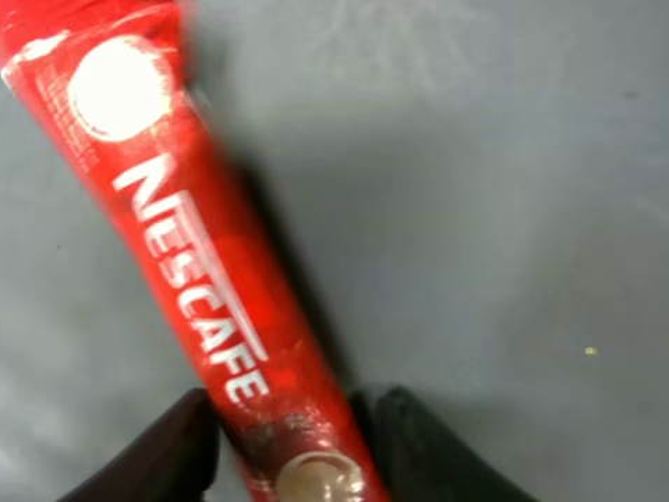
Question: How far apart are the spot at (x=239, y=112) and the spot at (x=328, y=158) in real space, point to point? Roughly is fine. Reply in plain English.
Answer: The Euclidean distance from the spot at (x=239, y=112) to the spot at (x=328, y=158) measures 2 centimeters.

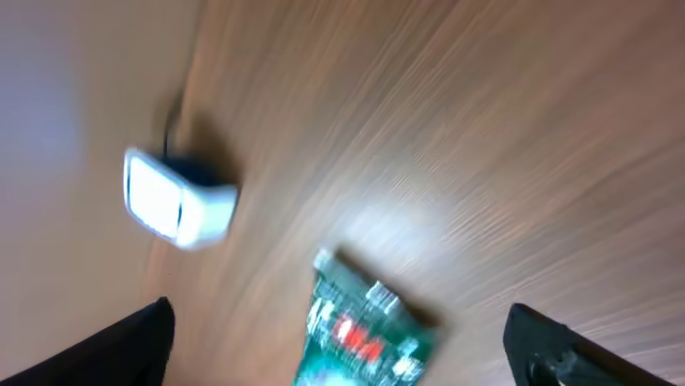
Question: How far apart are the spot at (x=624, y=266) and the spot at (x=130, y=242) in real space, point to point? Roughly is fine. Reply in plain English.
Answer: The Euclidean distance from the spot at (x=624, y=266) to the spot at (x=130, y=242) measures 71 centimeters.

